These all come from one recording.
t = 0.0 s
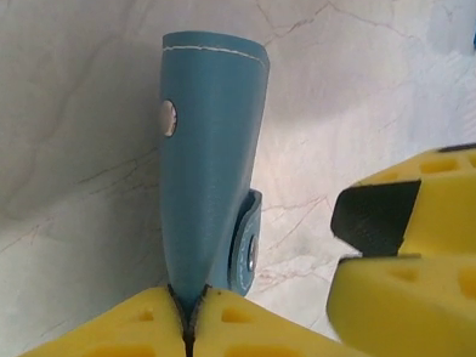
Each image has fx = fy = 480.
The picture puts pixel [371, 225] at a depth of 0.142 m.
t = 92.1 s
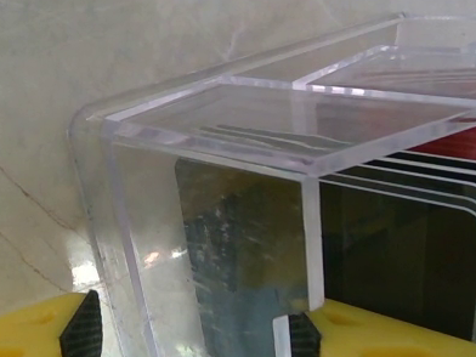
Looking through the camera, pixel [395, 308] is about 0.084 m away.
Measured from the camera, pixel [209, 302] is 0.120 m away.
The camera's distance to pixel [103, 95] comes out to 0.089 m.
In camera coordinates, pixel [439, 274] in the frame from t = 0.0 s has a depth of 0.093 m.
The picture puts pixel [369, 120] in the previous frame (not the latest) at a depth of 0.241 m.
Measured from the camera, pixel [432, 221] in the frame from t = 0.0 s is 0.137 m away.
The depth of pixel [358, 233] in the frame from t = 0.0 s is 0.143 m.
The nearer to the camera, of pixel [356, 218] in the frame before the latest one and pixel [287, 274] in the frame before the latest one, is pixel [356, 218] in the frame before the latest one.
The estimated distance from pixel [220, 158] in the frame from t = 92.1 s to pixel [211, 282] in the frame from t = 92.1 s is 0.038 m.
